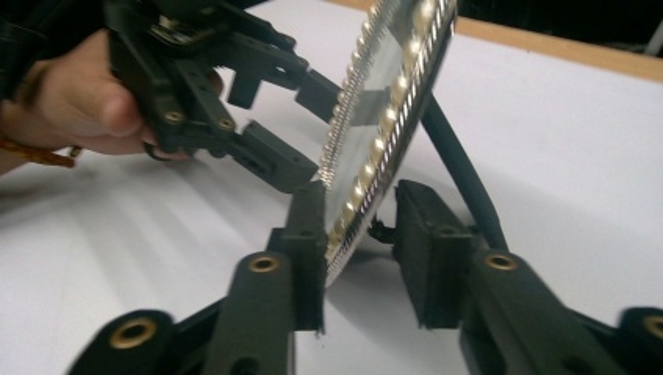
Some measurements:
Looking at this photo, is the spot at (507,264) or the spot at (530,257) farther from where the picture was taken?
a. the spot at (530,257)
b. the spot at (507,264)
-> a. the spot at (530,257)
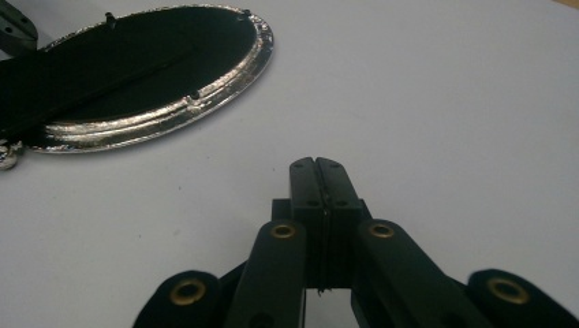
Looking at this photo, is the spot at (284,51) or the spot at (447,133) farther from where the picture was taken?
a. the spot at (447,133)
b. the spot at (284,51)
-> b. the spot at (284,51)
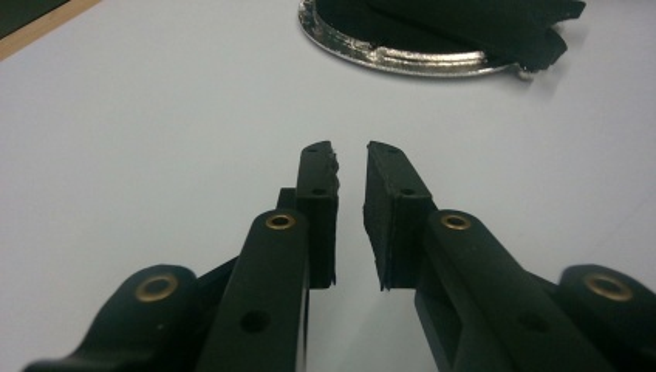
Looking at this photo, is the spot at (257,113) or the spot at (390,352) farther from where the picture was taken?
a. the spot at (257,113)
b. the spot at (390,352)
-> a. the spot at (257,113)
